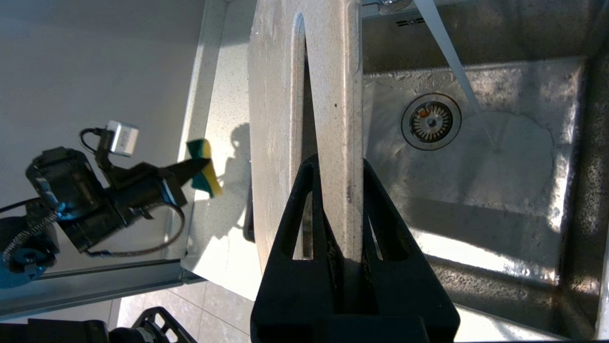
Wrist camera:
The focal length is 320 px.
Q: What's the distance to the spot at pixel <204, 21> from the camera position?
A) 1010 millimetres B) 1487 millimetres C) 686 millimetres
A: C
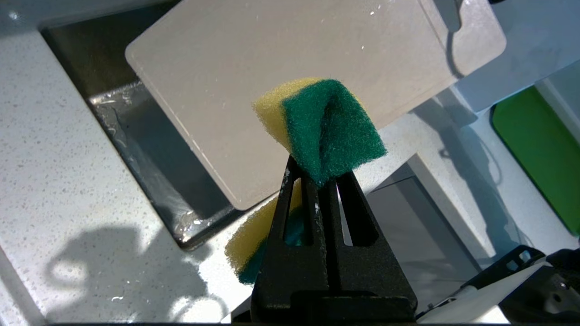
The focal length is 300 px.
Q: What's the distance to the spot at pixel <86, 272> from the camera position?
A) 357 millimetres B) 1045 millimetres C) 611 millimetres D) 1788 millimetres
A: A
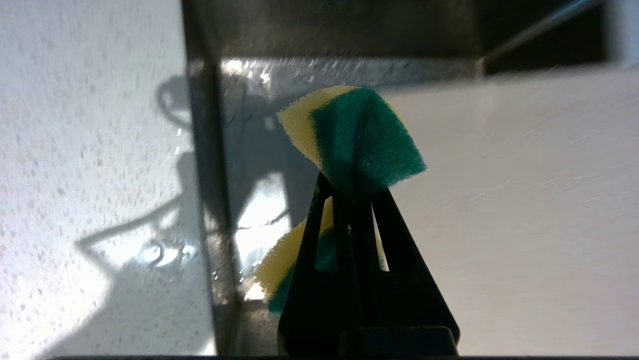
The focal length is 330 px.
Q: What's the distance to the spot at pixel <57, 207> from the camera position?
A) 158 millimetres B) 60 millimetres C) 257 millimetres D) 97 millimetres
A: C
